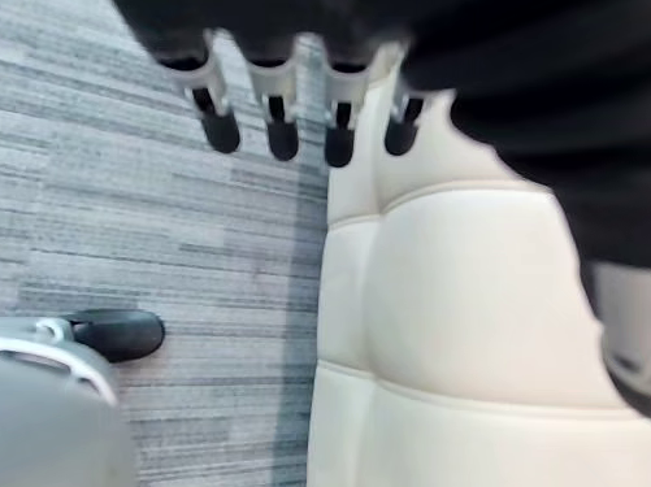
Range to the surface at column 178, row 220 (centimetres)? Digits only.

60.2

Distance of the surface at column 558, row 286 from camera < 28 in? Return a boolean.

true

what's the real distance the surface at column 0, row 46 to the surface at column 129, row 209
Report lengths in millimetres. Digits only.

288

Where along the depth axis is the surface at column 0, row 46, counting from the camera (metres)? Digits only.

0.561

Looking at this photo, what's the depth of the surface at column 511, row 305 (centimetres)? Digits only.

31.2

